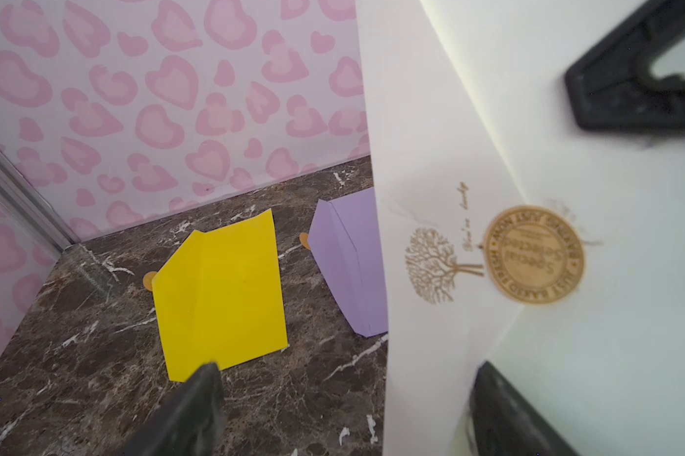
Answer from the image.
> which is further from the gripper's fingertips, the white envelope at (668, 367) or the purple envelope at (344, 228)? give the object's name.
The purple envelope
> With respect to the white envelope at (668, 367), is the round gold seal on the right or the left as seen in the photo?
Left
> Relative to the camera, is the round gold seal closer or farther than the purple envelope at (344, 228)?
Closer
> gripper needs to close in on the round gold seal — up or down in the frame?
Up
